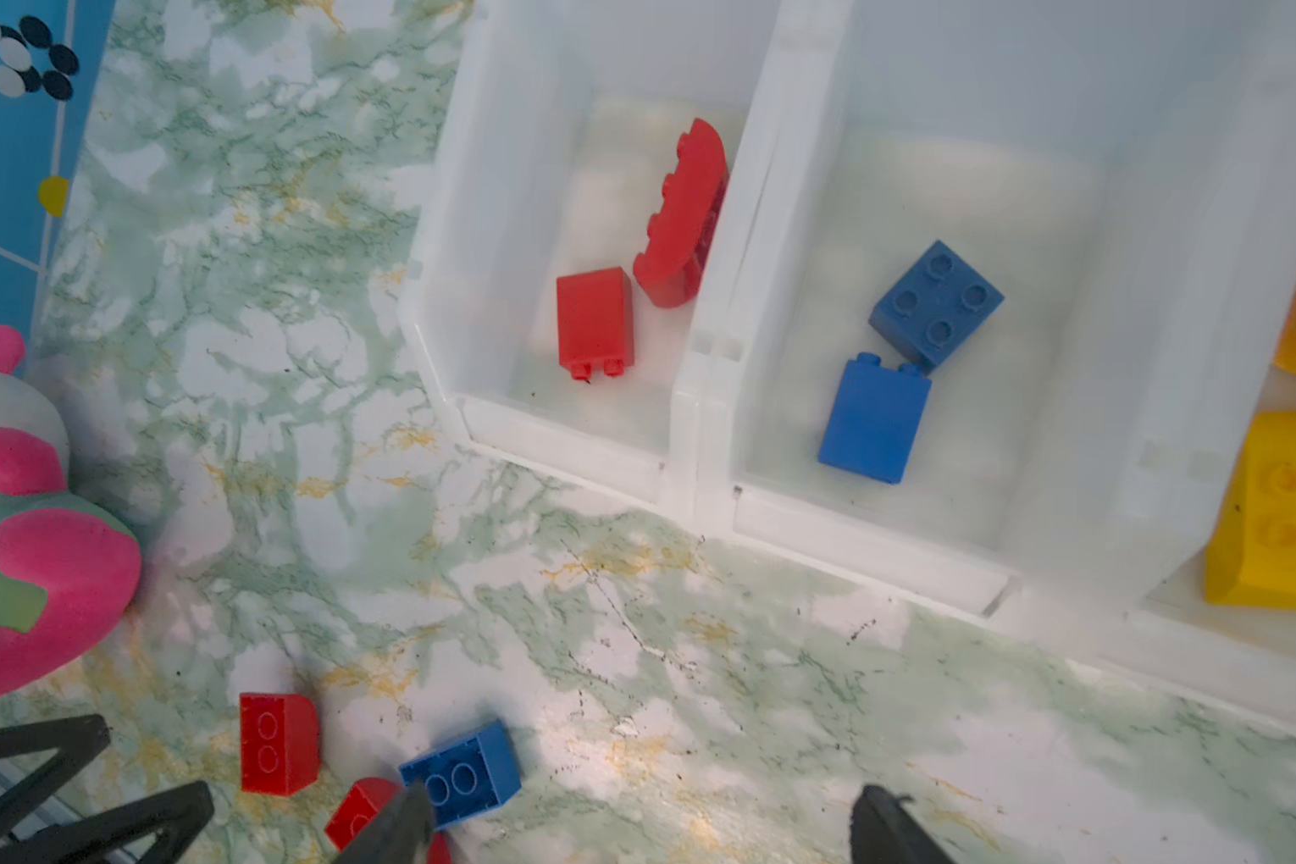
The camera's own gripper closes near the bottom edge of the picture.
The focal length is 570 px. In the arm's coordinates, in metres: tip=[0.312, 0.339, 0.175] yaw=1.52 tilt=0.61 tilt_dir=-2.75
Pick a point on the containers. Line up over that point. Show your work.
Containers: pixel (711, 493)
Going straight down, the gripper lands at: (732, 644)
Gap right in the image: about -0.002 m
Gap up in the image: about 0.059 m
Image right, in the arm's axes = (cos(yaw), sin(yaw)) = (cos(1.52), sin(1.52)) = (0.051, 0.999)
Image up, in the arm's axes = (-sin(yaw), cos(yaw)) = (-0.999, 0.051)
Move = gap right * image right + gap up * image up = -0.002 * (0.051, 0.999) + 0.059 * (-0.999, 0.051) = (-0.059, 0.001) m
New position = tip + move = (0.312, 0.339) + (-0.059, 0.001) = (0.253, 0.340) m
Length of the move = sqrt((-0.059)^2 + 0.001^2) = 0.059 m
Lined up to begin with (within 0.02 m)? 0.059 >= 0.02, so no
